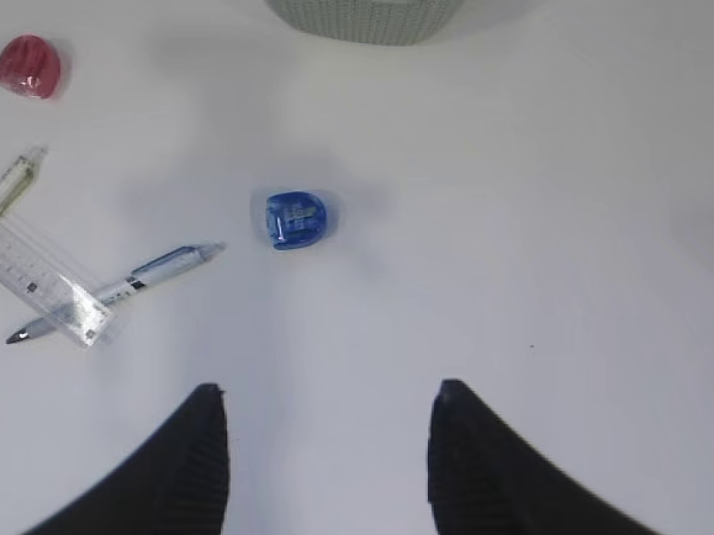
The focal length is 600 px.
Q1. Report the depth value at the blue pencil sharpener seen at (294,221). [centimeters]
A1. It's about 39.9 cm away.

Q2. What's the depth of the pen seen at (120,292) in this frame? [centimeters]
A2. 40.2 cm or so.

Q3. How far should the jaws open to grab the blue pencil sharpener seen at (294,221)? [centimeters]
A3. Close to 4.3 cm.

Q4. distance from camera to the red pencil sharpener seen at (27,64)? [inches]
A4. Roughly 16.4 in.

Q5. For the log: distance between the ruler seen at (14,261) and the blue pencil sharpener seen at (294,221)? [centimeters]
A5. It comes to 19.2 cm.

